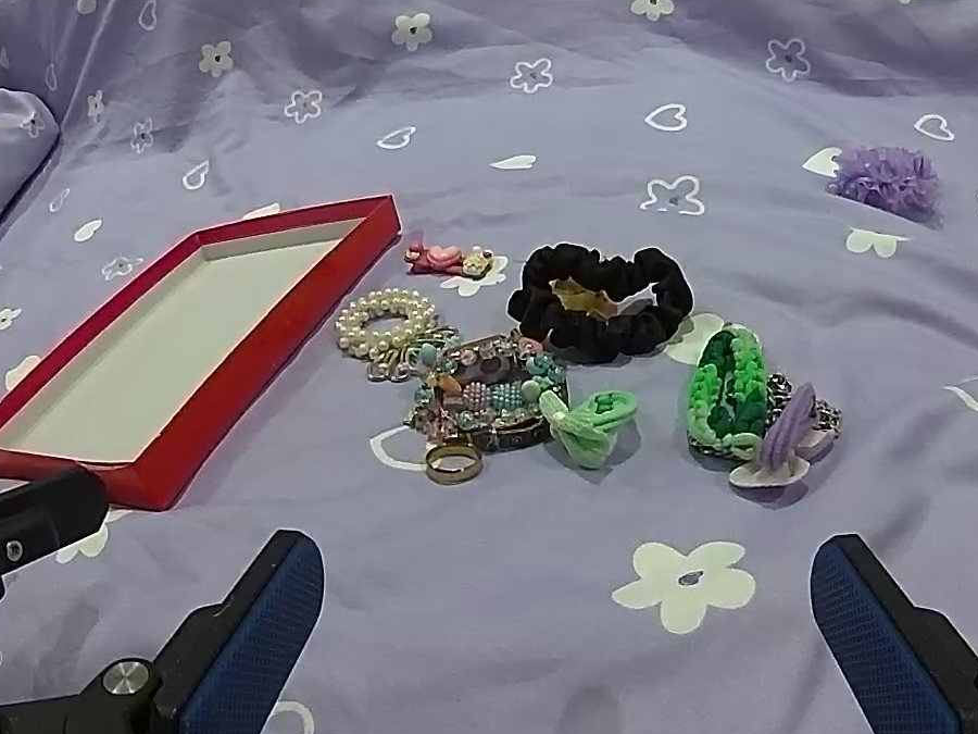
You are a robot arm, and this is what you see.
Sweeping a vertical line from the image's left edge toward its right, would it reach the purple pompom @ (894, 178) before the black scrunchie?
No

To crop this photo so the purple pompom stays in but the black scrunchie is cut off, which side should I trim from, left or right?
Left

